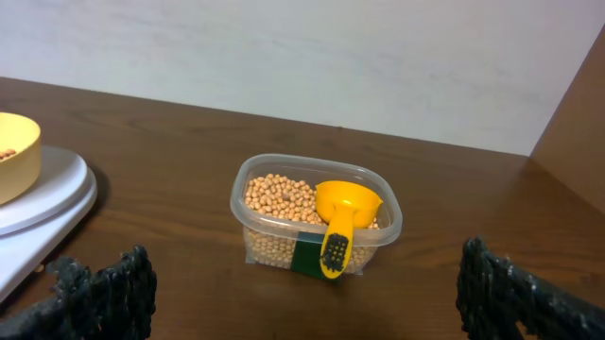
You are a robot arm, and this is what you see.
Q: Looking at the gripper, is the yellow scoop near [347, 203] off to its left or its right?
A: Right
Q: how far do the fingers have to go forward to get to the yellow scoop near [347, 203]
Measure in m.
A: About 0.183 metres
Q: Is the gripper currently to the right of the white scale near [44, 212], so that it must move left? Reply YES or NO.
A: YES
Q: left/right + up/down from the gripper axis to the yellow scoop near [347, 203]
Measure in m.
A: Right 0.045 metres; down 0.082 metres
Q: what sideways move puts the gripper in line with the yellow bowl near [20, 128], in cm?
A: Left 27.8 centimetres
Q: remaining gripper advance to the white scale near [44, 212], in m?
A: About 0.153 metres
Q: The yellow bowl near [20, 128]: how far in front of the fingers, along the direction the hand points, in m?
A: About 0.216 metres
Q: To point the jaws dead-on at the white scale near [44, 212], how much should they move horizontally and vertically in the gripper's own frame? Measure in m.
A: Left 0.224 metres; down 0.075 metres
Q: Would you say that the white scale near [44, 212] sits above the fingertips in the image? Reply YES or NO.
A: YES
